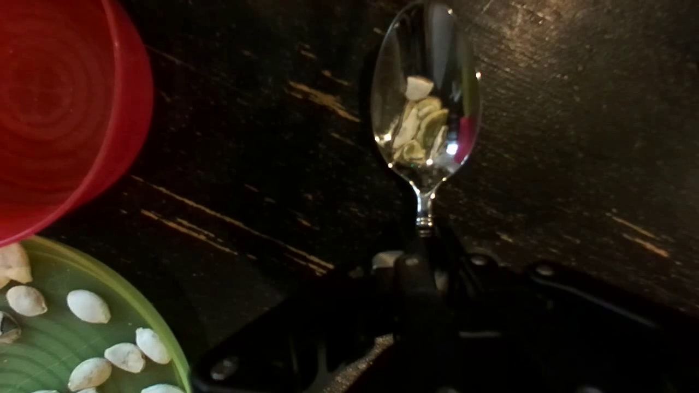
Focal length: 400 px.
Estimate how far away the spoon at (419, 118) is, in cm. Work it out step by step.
Physical size ≈ 4.2 cm
Endpoints: (371, 118), (480, 118)
Size in pixels = 480 − 371 = 109 px
Distance = focal length × physical size / size in pixels = 400 × 4.2 / 109 = 15.4 cm
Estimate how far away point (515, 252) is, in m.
0.175
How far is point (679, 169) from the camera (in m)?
0.171
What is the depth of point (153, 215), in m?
0.175
